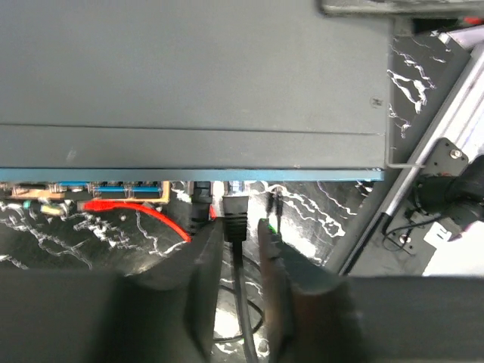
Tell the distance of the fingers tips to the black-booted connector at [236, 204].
1.7 centimeters
